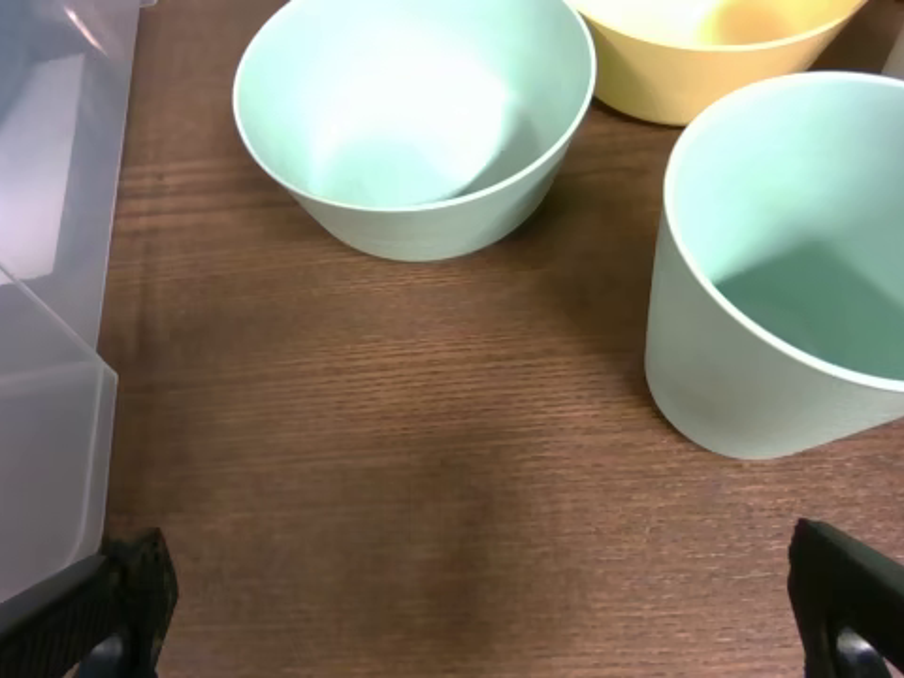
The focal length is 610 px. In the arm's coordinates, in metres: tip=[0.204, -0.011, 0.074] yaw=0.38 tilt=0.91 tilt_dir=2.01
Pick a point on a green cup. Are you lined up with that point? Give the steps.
Green cup: at (861, 290)
Spot straight below the gripper: (487, 601)
Error right in the image ~ 0.106 m
Error up in the image ~ 0.076 m
Image right, in the arm's axes = (cos(yaw), sin(yaw)) = (cos(0.38), sin(0.38)) = (0.929, 0.371)
Image up, in the arm's axes = (-sin(yaw), cos(yaw)) = (-0.371, 0.929)
Move = error right * image right + error up * image up = 0.106 * (0.929, 0.371) + 0.076 * (-0.371, 0.929) = (0.070, 0.110) m
New position = tip + move = (0.204, -0.011) + (0.070, 0.110) = (0.274, 0.099) m
Length of the move = sqrt(0.070**2 + 0.110**2) = 0.130 m
Lined up (within 0.02 m)? 0.130 >= 0.02, so no
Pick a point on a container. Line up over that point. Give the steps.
Container: at (16, 260)
Spot straight below the gripper: (487, 601)
Error right in the image ~ -0.149 m
Error up in the image ~ 0.097 m
Image right, in the arm's axes = (cos(yaw), sin(yaw)) = (cos(0.38), sin(0.38)) = (0.929, 0.371)
Image up, in the arm's axes = (-sin(yaw), cos(yaw)) = (-0.371, 0.929)
Move = error right * image right + error up * image up = -0.149 * (0.929, 0.371) + 0.097 * (-0.371, 0.929) = (-0.174, 0.035) m
New position = tip + move = (0.204, -0.011) + (-0.174, 0.035) = (0.030, 0.024) m
Length of the move = sqrt((-0.174)**2 + 0.035**2) = 0.177 m
Lined up before moving (within 0.02 m)? 0.177 >= 0.02, so no
